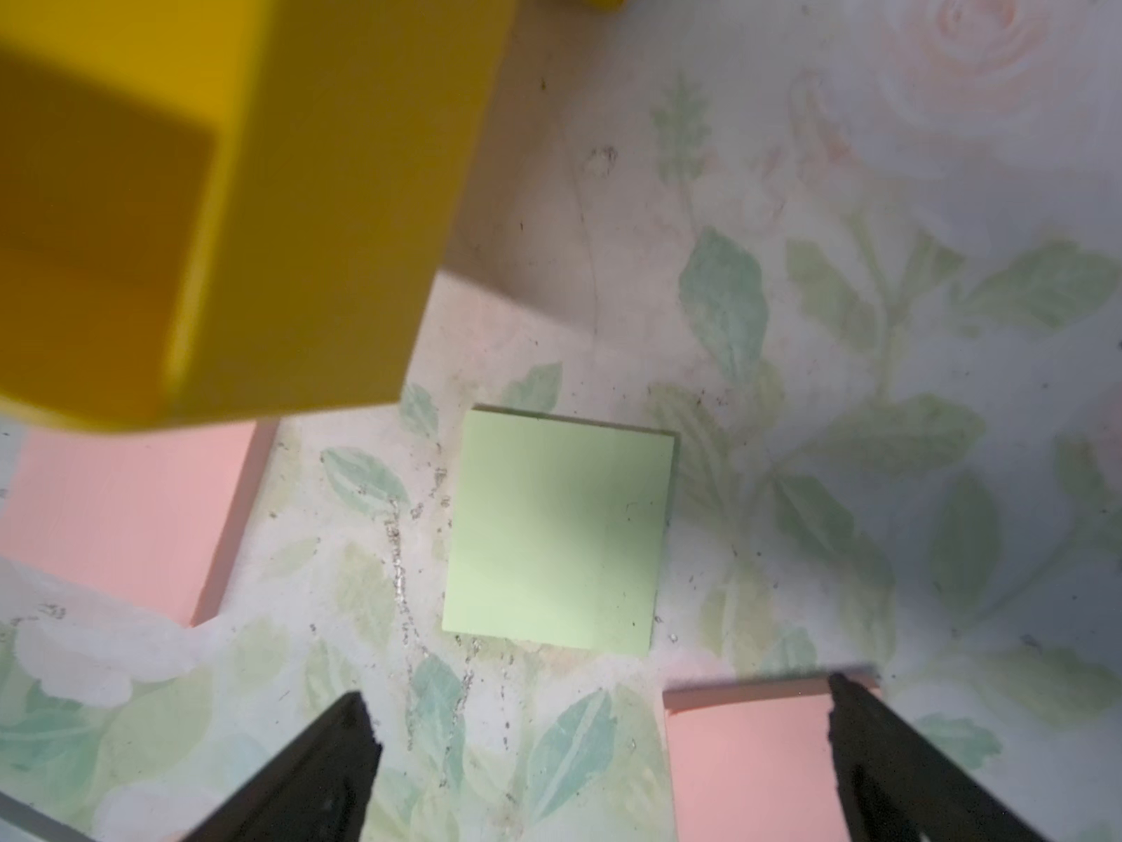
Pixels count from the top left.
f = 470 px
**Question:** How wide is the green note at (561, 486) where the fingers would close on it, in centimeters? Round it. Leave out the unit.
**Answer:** 8

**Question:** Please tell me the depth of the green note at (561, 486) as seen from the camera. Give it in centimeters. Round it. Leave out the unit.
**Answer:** 18

